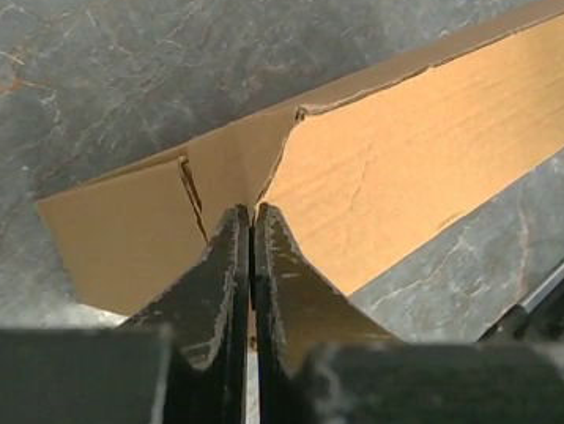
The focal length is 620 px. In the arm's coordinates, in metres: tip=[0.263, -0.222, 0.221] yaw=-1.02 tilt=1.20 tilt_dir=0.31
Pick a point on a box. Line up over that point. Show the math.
Box: pixel (404, 144)
Going straight down, the gripper lands at: (147, 243)
Offset right in the picture ≈ 0.074 m
Offset up in the picture ≈ 0.033 m
Picture right, in the arm's axes = (cos(yaw), sin(yaw)) = (cos(-1.02), sin(-1.02)) = (0.523, -0.852)
Picture up, in the arm's axes = (-sin(yaw), cos(yaw)) = (0.852, 0.523)
Move = offset right · picture right + offset up · picture up = 0.074 · (0.523, -0.852) + 0.033 · (0.852, 0.523) = (0.067, -0.046) m
New position = tip + move = (0.263, -0.222) + (0.067, -0.046) = (0.330, -0.268) m
Distance to move = √(0.067² + (-0.046)²) = 0.081 m
Lined up before the move (within 0.02 m)? 0.081 ≥ 0.02, so no
